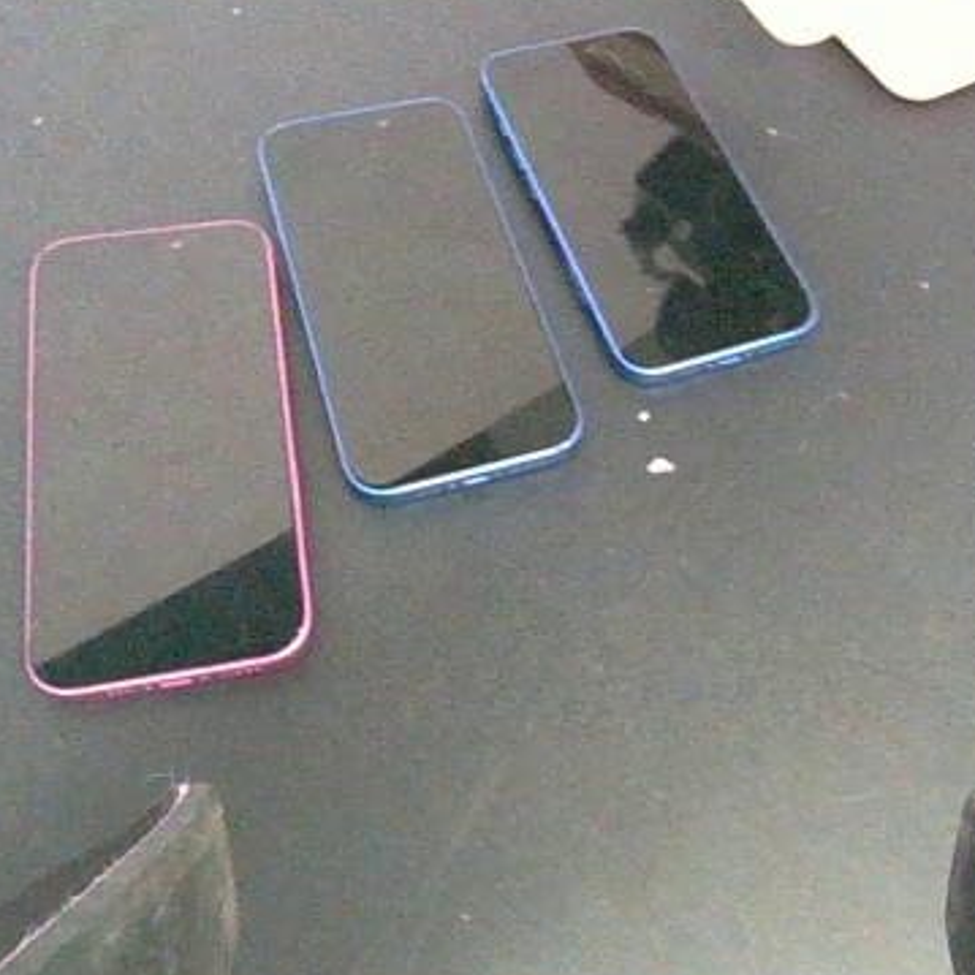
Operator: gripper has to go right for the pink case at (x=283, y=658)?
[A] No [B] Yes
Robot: A
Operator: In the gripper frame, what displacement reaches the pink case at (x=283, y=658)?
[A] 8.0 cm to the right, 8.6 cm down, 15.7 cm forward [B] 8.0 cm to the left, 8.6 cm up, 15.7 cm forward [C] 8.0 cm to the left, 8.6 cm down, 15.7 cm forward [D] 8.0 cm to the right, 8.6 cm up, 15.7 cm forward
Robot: C
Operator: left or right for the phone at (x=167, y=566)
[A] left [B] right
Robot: A
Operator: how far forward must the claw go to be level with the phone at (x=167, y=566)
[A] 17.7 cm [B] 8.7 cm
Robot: A
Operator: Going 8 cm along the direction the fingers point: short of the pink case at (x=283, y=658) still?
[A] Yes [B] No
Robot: A
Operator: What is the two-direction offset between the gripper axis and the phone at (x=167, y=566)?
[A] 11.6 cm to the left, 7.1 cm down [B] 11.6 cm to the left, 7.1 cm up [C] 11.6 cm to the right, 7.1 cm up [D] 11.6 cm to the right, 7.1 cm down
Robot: A
